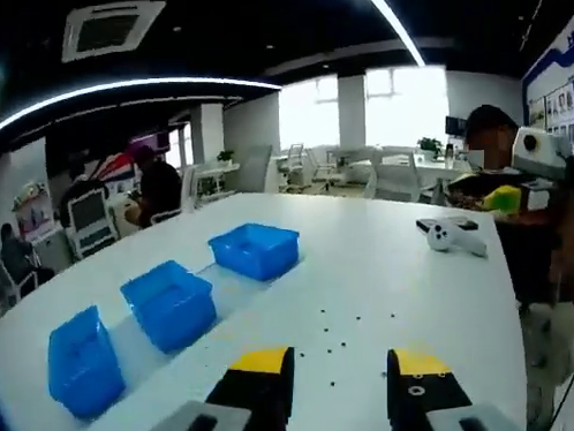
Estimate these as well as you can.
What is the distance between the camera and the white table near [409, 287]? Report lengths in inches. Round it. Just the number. 13
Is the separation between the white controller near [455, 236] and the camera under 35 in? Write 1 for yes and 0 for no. 1
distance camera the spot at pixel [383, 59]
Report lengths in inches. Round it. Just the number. 147
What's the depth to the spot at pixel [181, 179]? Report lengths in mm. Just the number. 2087
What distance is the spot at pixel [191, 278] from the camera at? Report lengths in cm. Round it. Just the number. 37
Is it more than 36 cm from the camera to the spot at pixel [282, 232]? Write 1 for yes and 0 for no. 1
